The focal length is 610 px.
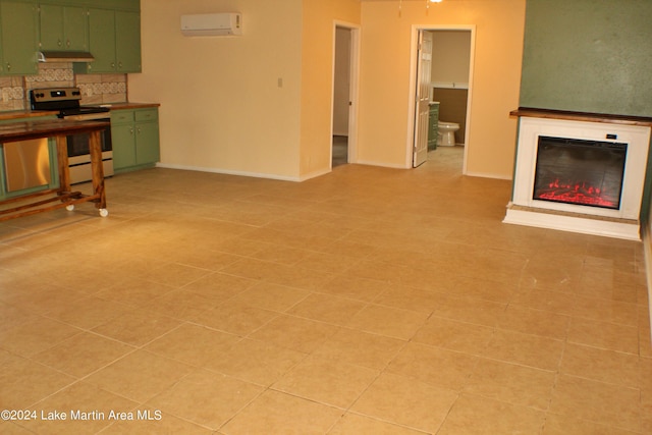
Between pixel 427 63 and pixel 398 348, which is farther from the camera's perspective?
pixel 427 63

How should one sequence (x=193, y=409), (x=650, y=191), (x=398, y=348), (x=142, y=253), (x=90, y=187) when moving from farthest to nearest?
(x=90, y=187), (x=650, y=191), (x=142, y=253), (x=398, y=348), (x=193, y=409)

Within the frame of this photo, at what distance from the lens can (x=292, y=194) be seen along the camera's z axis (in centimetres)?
733

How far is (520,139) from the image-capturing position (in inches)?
246

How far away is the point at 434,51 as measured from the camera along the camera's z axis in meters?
12.0

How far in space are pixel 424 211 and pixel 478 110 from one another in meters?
2.69

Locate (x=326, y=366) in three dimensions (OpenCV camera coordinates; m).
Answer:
(0.00, 0.78, 3.22)

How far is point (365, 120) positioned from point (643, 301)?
229 inches

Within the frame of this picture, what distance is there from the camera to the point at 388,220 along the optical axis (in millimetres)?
6227

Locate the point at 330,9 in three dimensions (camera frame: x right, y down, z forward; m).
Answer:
(0.06, -2.78, 8.23)

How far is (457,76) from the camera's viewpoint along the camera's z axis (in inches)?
466

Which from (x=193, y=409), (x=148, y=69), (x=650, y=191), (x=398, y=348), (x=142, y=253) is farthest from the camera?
(x=148, y=69)

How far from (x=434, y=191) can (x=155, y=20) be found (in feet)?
14.8

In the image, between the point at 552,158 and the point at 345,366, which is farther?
the point at 552,158

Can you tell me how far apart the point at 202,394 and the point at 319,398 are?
56 cm

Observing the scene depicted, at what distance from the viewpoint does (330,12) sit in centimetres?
823

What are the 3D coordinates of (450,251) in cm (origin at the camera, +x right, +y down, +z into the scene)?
(107, 29, 525)

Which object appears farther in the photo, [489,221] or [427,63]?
[427,63]

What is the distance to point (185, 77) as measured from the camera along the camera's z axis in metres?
8.52

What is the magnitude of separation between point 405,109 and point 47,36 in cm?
489

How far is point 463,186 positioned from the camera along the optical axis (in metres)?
8.01

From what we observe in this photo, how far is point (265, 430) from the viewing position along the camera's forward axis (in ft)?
8.67

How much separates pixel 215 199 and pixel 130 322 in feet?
11.1
